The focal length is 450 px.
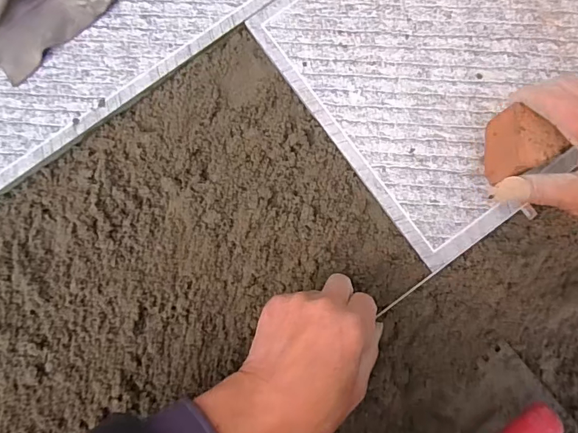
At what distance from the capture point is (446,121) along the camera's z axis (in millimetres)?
406

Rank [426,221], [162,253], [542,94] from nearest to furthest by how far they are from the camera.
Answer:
1. [542,94]
2. [426,221]
3. [162,253]

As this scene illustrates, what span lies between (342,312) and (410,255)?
11.3 cm

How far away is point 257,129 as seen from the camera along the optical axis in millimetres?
438

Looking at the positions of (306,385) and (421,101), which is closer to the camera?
(306,385)

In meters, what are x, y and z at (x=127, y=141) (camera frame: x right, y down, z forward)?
(-0.159, -0.077, 0.456)

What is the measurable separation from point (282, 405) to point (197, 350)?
14.4 cm

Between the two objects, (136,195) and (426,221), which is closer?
(426,221)

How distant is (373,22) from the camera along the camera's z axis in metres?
0.420

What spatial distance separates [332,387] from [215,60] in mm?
320

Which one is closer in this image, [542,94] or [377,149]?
[542,94]

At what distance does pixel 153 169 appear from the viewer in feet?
1.476

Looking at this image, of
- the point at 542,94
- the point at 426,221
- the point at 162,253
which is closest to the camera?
the point at 542,94

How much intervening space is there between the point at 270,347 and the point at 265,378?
0.021 metres

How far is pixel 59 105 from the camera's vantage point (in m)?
0.456

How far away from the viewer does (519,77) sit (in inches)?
15.75

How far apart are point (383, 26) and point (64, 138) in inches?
13.07

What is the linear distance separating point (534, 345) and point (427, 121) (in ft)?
0.881

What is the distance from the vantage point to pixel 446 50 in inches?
16.13

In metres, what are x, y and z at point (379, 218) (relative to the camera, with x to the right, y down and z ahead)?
(0.087, 0.000, 0.423)

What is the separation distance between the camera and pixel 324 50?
1.394 feet

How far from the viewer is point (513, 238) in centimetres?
41.2

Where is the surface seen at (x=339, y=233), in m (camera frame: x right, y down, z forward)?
(0.048, 0.014, 0.414)
